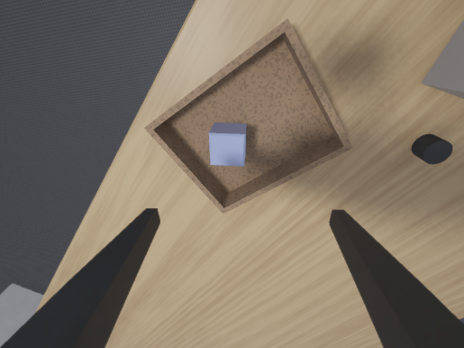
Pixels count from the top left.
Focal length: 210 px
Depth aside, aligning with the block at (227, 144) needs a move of 14 mm left and 3 mm up.
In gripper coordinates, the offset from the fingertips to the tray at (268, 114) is 20 mm right, 19 mm up and 103 mm forward.
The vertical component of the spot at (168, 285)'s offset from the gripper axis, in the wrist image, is 240 mm down.
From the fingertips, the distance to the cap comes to 180 mm.
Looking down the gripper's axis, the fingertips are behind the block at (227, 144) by 75 mm.
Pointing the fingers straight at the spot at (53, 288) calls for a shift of 295 mm left and 261 mm down.
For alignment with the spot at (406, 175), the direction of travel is right.
